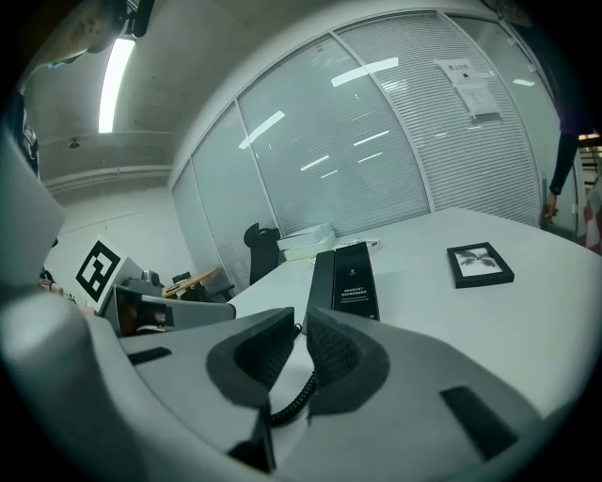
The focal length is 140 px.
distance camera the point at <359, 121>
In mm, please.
718mm
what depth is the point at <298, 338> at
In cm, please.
22.9cm
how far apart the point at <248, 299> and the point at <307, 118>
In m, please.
1.182m
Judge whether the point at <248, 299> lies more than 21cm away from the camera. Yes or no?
Yes
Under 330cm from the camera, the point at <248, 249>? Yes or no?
Yes
